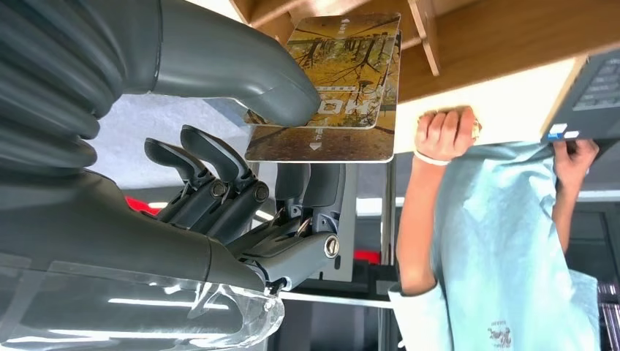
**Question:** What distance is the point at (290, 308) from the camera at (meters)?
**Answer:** about 3.09 metres

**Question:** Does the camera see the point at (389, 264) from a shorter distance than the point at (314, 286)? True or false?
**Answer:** false

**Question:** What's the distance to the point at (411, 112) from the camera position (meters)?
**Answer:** about 0.47 metres

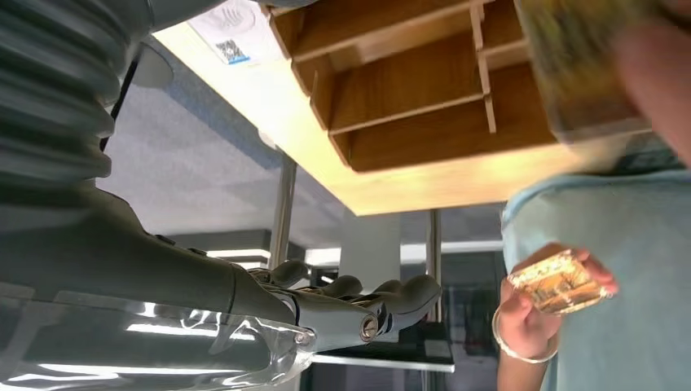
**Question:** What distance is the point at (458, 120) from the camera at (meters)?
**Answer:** about 0.23 metres

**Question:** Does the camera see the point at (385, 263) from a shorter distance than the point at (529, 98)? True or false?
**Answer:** false

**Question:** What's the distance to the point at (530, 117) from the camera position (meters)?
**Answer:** about 0.21 metres

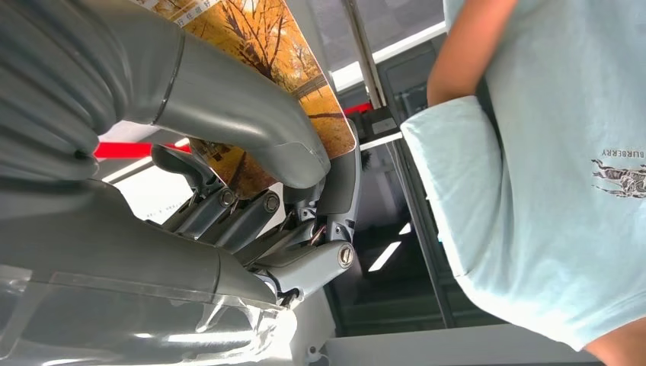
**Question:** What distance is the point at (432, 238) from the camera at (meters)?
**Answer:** about 2.70 metres

